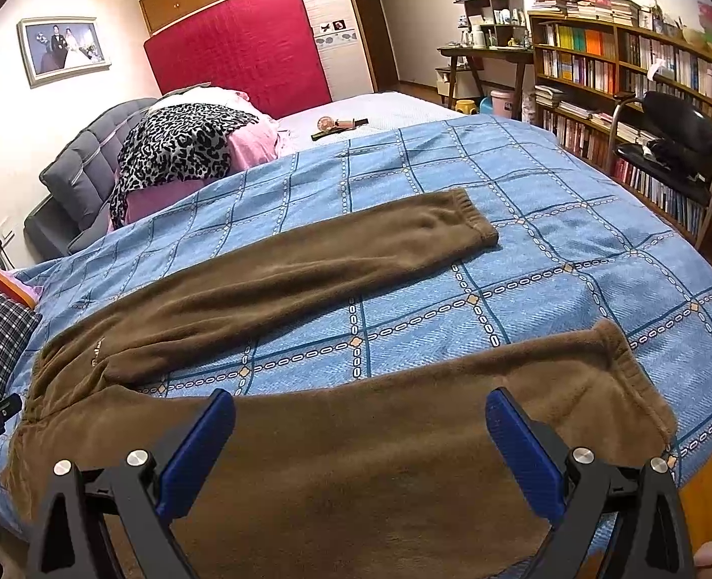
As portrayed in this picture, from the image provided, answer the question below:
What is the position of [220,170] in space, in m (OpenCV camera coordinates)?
(-0.500, -0.443, 1.015)

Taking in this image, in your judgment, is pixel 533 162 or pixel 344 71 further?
pixel 344 71

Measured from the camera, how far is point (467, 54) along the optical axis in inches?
84.27

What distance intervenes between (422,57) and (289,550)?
5.01 m

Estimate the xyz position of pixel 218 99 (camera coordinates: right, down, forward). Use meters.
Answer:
(-0.801, -1.118, 1.442)

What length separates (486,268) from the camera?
34.9 cm

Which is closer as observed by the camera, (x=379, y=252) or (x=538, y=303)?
(x=538, y=303)

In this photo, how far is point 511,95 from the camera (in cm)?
204.7

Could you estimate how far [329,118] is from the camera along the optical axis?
151.3 cm

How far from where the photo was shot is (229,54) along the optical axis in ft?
7.73

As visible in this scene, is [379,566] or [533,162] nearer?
[379,566]

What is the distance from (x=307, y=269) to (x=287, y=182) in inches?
13.35

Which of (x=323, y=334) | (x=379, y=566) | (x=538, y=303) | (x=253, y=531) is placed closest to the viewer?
(x=379, y=566)

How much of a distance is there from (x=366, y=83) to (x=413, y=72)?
1572 millimetres

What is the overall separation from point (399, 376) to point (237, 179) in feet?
2.13

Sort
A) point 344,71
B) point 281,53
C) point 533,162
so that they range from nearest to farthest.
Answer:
point 533,162
point 281,53
point 344,71

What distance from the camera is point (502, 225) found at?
1.316 feet

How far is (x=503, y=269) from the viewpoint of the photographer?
339 mm

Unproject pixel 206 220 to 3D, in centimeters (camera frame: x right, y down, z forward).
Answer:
(-33.6, -15.8, 63.3)

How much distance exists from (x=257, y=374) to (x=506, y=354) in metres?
0.25

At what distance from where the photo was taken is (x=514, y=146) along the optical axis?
22.14 inches

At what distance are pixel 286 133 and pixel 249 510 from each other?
202.2 centimetres

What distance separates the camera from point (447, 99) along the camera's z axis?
282.1 centimetres
